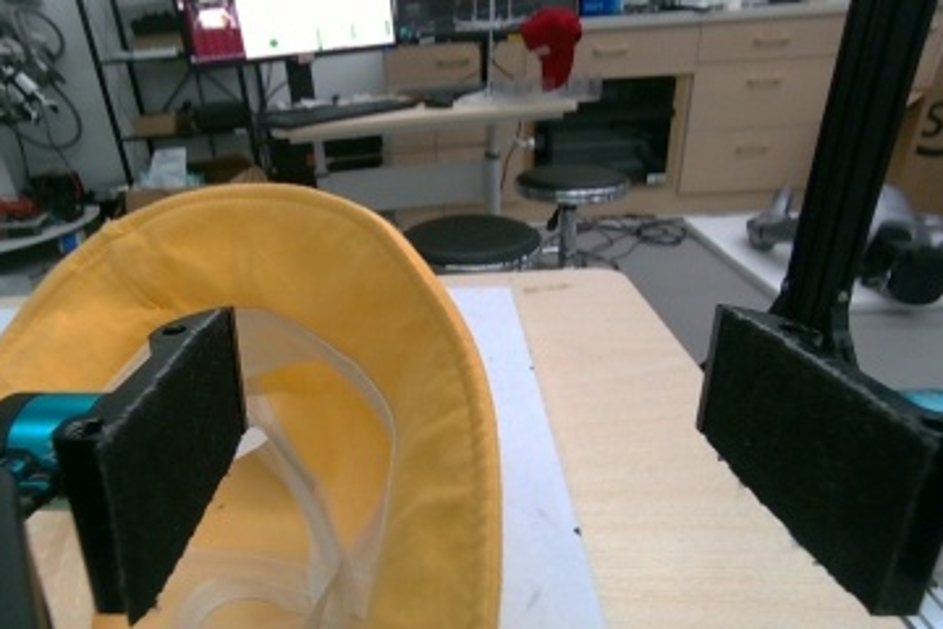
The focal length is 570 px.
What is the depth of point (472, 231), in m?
1.303
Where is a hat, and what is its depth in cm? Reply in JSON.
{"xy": [551, 27], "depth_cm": 145.7}
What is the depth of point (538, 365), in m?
0.386
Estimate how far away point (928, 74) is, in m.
2.256
